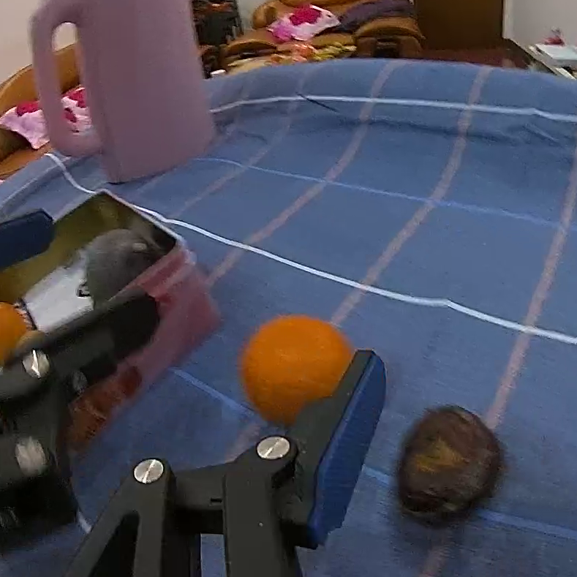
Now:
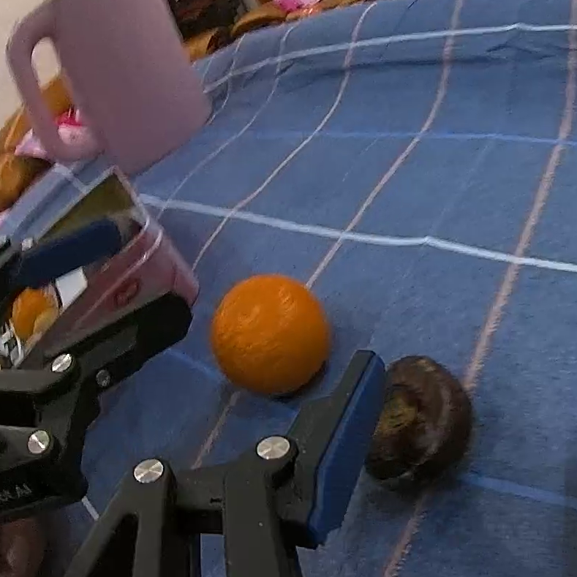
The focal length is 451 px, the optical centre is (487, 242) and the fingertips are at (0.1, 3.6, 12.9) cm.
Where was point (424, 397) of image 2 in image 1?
[462, 442]
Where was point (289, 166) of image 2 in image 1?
[303, 209]
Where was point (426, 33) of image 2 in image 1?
[445, 102]
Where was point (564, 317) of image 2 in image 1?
[569, 382]
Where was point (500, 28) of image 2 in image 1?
[516, 110]
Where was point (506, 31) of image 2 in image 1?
[522, 114]
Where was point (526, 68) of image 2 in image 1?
[537, 152]
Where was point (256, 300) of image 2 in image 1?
[294, 342]
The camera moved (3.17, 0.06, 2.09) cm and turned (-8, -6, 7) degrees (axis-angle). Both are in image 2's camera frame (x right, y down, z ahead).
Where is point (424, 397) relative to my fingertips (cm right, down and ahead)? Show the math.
Match in image 1: (462, 442)
Lens distortion: noticeable, but triangulation still works here
With the camera's turn undone = (462, 442) rotated by (8, 6, -7) degrees = (529, 370)
Parallax in x = 529 - 424 = 105 px
Pixels from centre = 529 - 487 = 42 px
Depth = (focal length · move right - pixels from centre · move ahead) / parallax = (451 · 3.17 - 42 · 2.09) / 105 = (1429.67 - 87.78) / 105 = 1341.89 / 105 = 12.8 cm
Right of the camera ≈ -1.9 cm
Down from the camera ≈ 4.6 cm
Offset = (right, down, depth) - fingertips = (-1.9, 4.6, 12.8) - (0.1, 3.6, 12.9) = (-2.0, 1.0, -0.1) cm
Between the fingers? yes
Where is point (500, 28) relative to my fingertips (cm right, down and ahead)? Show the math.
Match in image 1: (516, 110)
Lens distortion: noticeable, but triangulation still works here
With the camera's turn undone = (516, 110) rotated by (8, 6, -7) degrees = (545, 31)
Parallax in x = 545 - 500 = 45 px
Pixels from centre = 545 - 487 = 58 px
Depth = (focal length · move right - pixels from centre · move ahead) / parallax = (451 · 3.17 - 58 · 2.09) / 45 = (1429.67 - 121.22) / 45 = 1308.45 / 45 = 29.1 cm
Right of the camera ≈ 0.9 cm
Down from the camera ≈ -15.1 cm
Offset = (right, down, depth) - fingertips = (0.9, -15.1, 29.1) - (0.1, 3.6, 12.9) = (0.8, -18.7, 16.2) cm
Between the fingers? no
